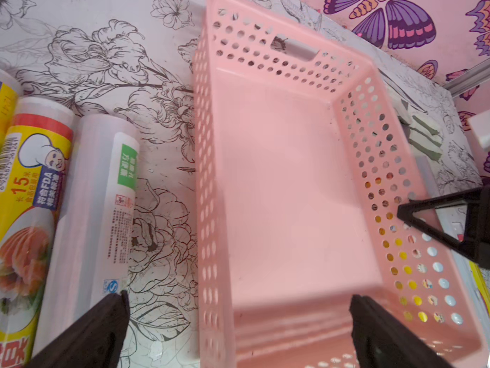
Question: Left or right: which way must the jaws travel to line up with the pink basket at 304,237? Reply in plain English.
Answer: That's right.

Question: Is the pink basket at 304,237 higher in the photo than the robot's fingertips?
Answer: Yes.

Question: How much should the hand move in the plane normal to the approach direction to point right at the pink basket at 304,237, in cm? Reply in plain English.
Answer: The gripper should go 7.3 cm to the right and 9.7 cm down.

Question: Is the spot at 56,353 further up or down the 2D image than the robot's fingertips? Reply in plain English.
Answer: The spot at 56,353 is further down in the 2D image.

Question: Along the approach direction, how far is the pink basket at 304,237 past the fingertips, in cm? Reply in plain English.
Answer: 15.2 cm in the pointing direction.

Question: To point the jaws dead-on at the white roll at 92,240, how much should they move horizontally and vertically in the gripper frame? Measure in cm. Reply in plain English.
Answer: To line the gripper up with the white roll at 92,240 in its own frame, it should move 10.1 cm to the left and 2.3 cm down.

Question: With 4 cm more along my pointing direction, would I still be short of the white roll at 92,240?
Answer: Yes

